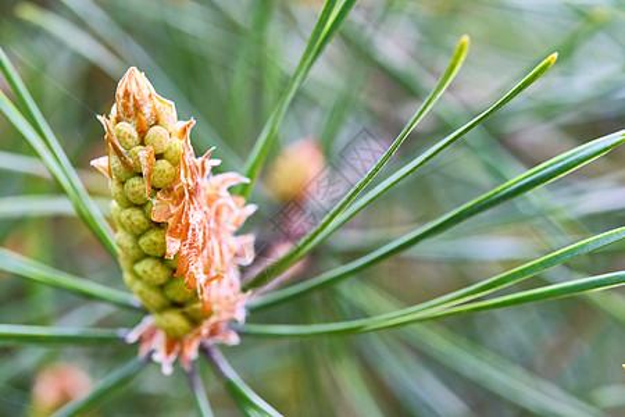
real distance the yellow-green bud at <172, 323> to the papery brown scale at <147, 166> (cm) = 2.6
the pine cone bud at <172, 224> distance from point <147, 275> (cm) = 1.2
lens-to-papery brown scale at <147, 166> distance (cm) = 12.7
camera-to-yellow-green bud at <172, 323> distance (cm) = 14.6
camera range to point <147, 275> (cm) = 14.0
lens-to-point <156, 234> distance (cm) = 13.6
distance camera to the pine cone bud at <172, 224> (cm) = 13.0
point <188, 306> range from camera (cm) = 14.6
